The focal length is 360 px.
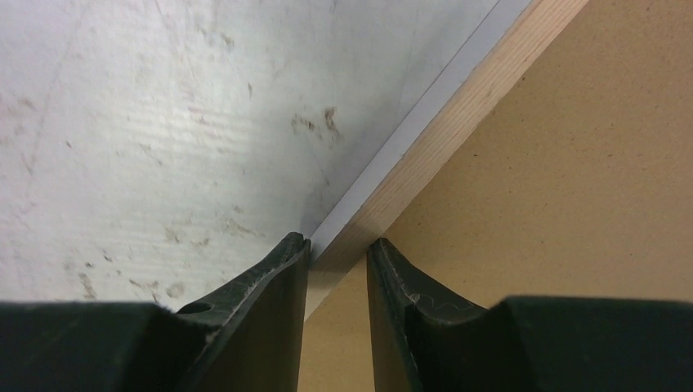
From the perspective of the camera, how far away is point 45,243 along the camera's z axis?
0.15m

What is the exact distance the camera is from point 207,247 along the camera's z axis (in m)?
0.16

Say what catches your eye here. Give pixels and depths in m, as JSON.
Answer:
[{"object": "wooden rail", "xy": [466, 106], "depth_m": 0.117}, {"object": "board", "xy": [572, 188], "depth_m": 0.146}]

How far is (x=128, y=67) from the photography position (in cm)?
12.0

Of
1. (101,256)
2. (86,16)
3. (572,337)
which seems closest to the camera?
(572,337)

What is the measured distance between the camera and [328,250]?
13.4cm

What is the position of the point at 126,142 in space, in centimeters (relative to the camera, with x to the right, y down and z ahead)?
(-8.1, -2.0, 13.2)

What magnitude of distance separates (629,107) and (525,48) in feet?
0.18

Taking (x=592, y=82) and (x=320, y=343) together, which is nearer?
(x=592, y=82)

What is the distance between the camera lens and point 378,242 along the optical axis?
12.5 cm

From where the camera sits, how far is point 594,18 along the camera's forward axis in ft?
0.39

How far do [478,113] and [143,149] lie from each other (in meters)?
0.12

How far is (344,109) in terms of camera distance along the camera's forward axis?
13.4cm

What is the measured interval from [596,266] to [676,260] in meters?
0.04

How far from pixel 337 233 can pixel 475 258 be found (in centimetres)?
7.0

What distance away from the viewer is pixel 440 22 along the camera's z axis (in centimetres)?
12.2

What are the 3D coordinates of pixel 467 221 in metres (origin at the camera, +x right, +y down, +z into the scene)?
(0.052, 0.011, 0.150)

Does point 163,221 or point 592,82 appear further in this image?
point 163,221
